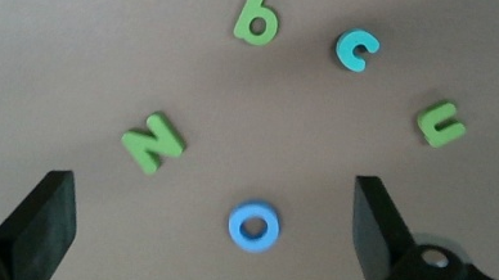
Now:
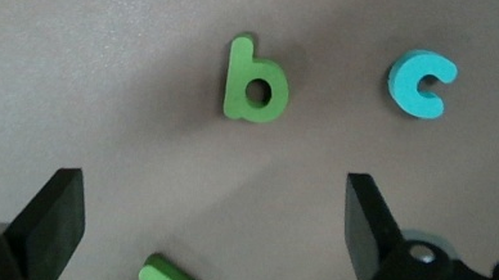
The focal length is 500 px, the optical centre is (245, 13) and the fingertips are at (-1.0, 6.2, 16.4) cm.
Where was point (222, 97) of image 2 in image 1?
[235, 22]
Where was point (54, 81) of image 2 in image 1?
out of view
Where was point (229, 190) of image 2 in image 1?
[219, 82]
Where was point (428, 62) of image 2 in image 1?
[364, 37]
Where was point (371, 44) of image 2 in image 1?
[333, 17]
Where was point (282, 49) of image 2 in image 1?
[280, 4]
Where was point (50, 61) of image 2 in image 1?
out of view
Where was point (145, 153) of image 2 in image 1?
[174, 45]
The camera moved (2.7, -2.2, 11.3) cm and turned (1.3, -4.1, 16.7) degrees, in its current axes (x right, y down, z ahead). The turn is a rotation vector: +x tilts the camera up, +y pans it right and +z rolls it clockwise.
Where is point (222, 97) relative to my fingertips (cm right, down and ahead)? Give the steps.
Match in image 1: (235, 22)
Lens distortion: small
Without the rotation = (235, 22) rotated by (-1.3, 4.1, -16.7) degrees = (275, 31)
Shift in y = 31 - 97 = -66 px
Pixels from centre = 31 - 13 = 18 px
Depth = (focal length * move down - pixels from centre * move ahead) / shift = (500 * (-2.2) - 18 * 11.3) / (-66) = (-1100 - 203.4) / (-66) = -1303.4 / (-66) = 19.7 cm
Right of the camera = (x - centre x) * depth / focal length = (222 - 245) * 19.7 / 500 = -0.9 cm
Down from the camera = (y - centre y) * depth / focal length = (97 - 13) * 19.7 / 500 = 3.3 cm
Offset = (right, down, depth) - fingertips = (-0.9, 3.3, 19.7) - (-1.0, 6.2, 16.4) = (0.1, -2.9, 3.3) cm
Would closing now pinch that exact spot? no
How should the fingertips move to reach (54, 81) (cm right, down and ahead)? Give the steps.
Match in image 1: out of view, so can't triangulate
Estimated depth: about 20.3 cm
Right of the camera = (x - centre x) * depth / focal length = (54 - 245) * 20.3 / 500 = -7.8 cm
Down from the camera = (y - centre y) * depth / focal length = (81 - 13) * 20.3 / 500 = 2.8 cm
Offset = (right, down, depth) - fingertips = (-7.8, 2.8, 20.3) - (-1.0, 6.2, 16.4) = (-6.8, -3.4, 3.9) cm
Would closing now pinch that exact spot? no
